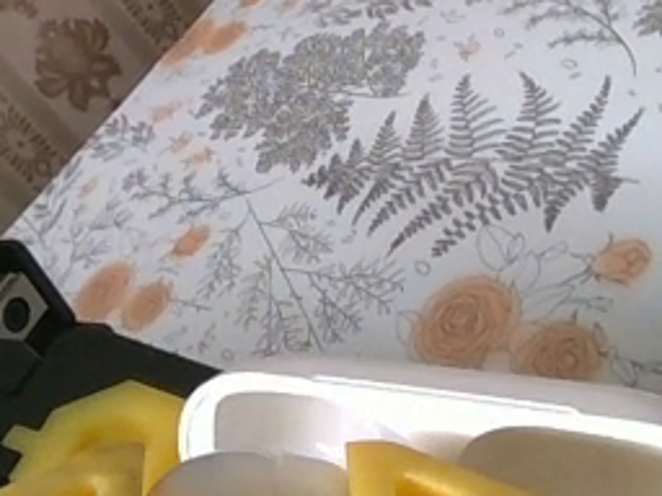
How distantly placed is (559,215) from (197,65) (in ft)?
1.049

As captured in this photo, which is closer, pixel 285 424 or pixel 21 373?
pixel 285 424

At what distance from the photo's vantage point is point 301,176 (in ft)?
1.573

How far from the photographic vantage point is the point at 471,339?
1.173ft

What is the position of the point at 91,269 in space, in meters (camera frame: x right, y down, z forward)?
(-0.127, 0.011, 0.532)

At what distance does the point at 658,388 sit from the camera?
1.011ft

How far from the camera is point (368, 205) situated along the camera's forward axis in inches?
17.25

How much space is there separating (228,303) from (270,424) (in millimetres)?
341

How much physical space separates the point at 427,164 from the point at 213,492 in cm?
35.5

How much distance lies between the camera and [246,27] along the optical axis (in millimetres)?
625

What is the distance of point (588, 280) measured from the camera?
34.7cm

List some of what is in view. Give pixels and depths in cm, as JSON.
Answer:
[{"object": "open case", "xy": [513, 399], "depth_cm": 9.7}]

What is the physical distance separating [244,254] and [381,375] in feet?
1.192

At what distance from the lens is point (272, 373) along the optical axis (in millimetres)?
107

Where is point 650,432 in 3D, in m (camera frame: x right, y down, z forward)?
(0.027, 0.015, 0.091)

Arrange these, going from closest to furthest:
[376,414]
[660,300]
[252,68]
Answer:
[376,414]
[660,300]
[252,68]

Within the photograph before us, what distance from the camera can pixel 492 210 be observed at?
39.3 cm
